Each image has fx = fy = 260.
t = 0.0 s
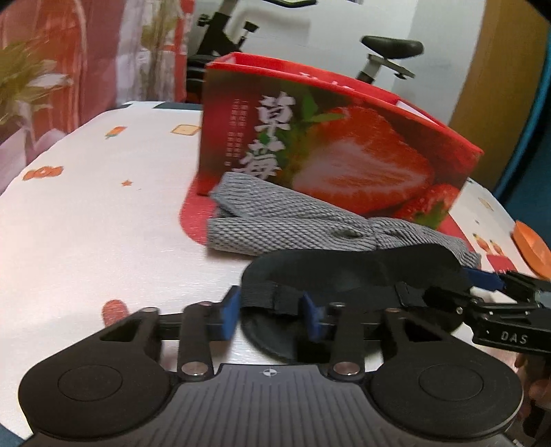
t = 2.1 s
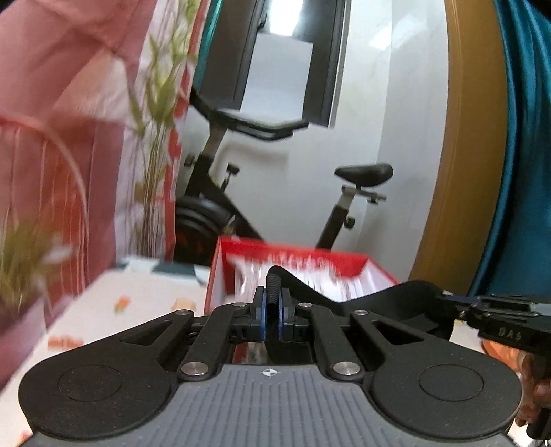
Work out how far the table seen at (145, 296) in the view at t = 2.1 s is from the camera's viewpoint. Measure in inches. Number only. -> 17.1
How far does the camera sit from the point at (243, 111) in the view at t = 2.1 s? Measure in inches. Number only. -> 49.4
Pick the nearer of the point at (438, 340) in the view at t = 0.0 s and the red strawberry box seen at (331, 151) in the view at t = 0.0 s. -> point at (438, 340) in the view at t = 0.0 s
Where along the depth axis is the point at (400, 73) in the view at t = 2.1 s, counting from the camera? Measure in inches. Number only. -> 38.7
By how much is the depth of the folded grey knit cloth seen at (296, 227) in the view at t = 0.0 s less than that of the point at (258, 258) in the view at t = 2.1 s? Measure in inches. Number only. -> 10.5
